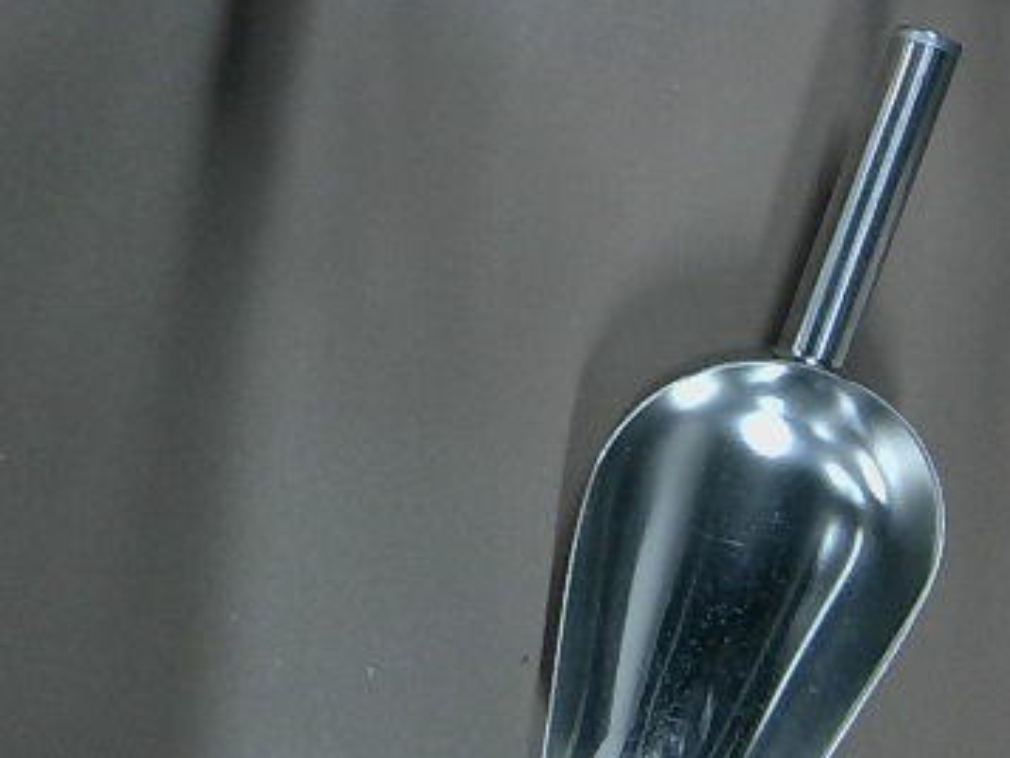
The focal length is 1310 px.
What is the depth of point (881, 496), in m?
0.353
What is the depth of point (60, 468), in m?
0.385
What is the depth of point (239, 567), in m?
0.386
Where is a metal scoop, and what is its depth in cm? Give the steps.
Pixel: (756, 550)
Edges: (691, 377), (943, 523)
Size in pixels = sqrt((943 - 691)^2 + (523 - 377)^2) = 291 px
Real size ≈ 7.9 cm
Distance = focal length * real size / size in pixels = 1310 * 7.9 / 291 = 35.6 cm
